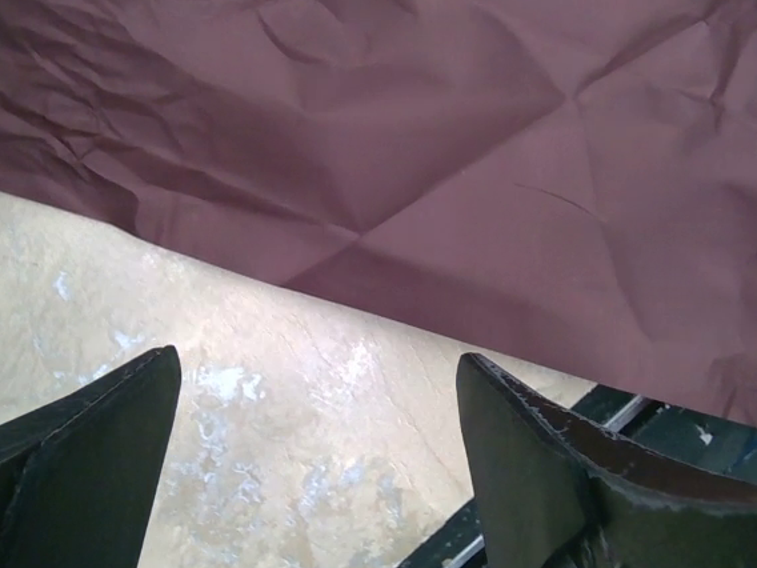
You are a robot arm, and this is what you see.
gripper has to go right for the maroon wrapping paper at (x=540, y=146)?
Yes.
How far does the hand need to go straight ahead to be even with the maroon wrapping paper (m)?
0.146 meters.
